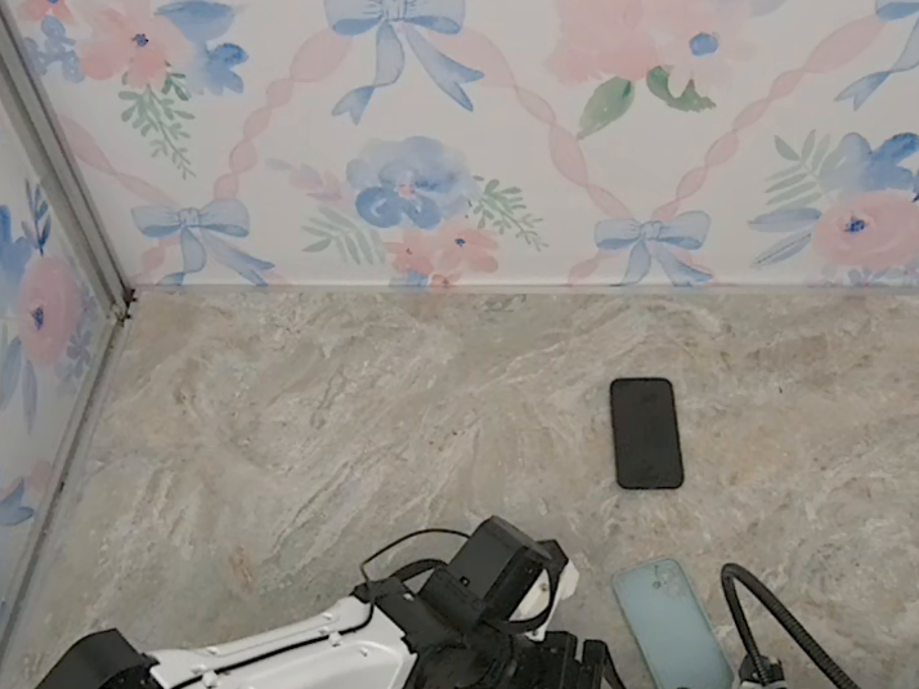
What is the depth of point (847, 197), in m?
1.16
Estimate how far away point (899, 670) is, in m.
0.93
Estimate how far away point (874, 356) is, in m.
1.18
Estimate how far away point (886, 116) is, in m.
1.07
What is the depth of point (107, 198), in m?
1.16
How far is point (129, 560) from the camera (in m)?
0.99
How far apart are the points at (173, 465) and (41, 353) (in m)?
0.21
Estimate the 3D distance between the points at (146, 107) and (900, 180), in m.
0.87
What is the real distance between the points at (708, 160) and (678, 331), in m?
0.21
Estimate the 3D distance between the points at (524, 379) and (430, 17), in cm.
41.5
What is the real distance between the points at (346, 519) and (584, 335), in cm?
37.5
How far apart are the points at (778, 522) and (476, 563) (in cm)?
44.4
